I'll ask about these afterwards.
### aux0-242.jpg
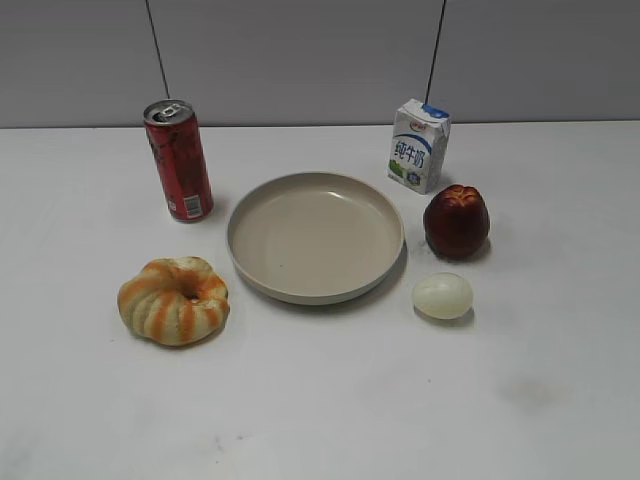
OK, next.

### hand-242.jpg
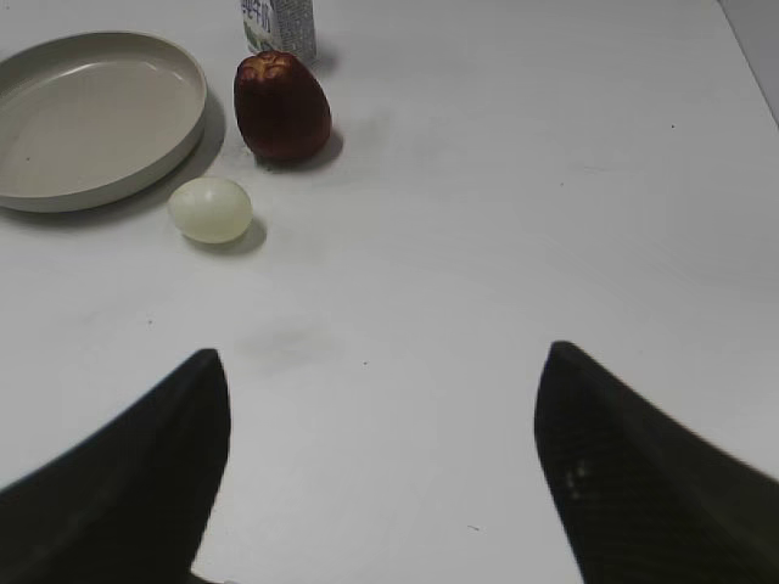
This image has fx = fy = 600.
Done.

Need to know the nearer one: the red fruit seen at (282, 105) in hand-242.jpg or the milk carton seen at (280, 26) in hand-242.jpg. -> red fruit
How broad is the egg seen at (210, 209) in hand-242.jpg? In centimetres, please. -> 5.3
